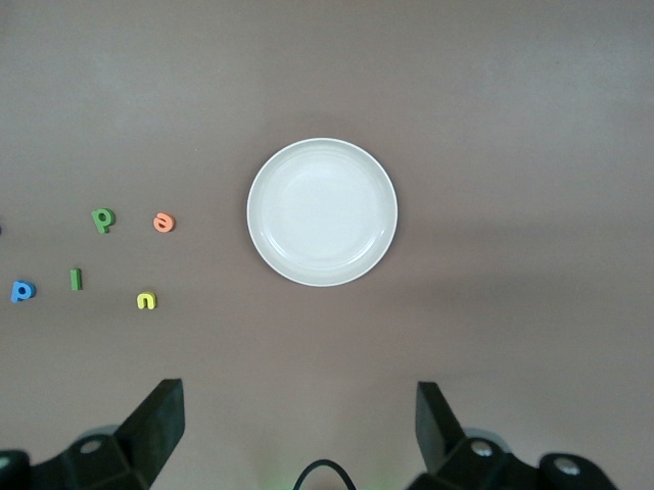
the spot at <535, 115> depth estimate ... 51.8 centimetres
the spot at <50, 423> depth (from camera) ... 62.3 centimetres
lens-to-spot at <494, 290> distance ... 57.6 centimetres
the spot at <604, 98> distance from the spot at <300, 226> ... 43.5 centimetres
farther one between the spot at <482, 324> and the spot at <486, 38> ... the spot at <482, 324>
viewer distance to the spot at <604, 98> ... 51.4 centimetres
camera range to the spot at <300, 226> ... 54.6 centimetres
